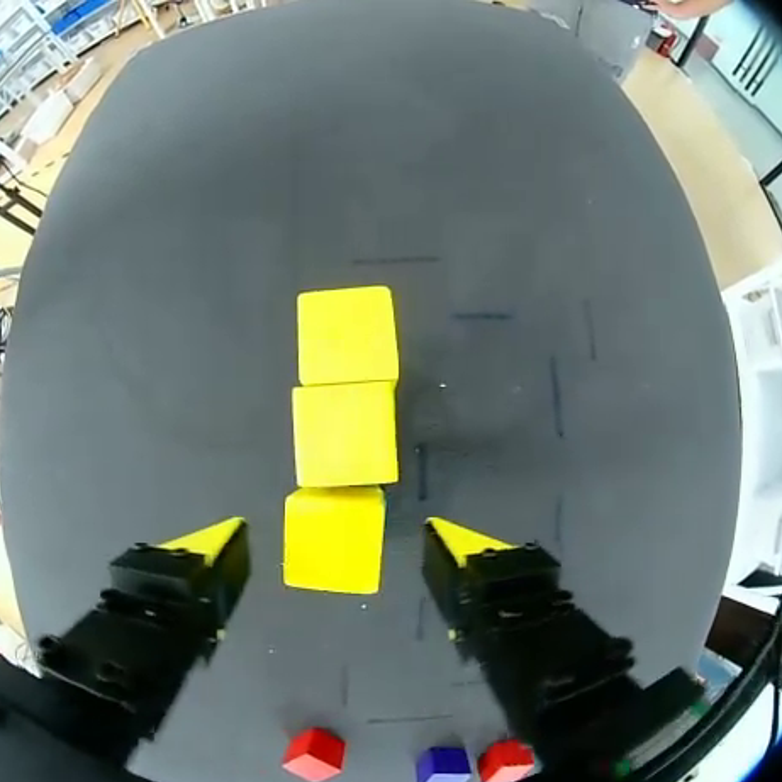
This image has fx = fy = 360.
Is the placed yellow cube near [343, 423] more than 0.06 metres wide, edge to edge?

Nope.

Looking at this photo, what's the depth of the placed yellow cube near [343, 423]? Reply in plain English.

Looks like 0.104 metres.

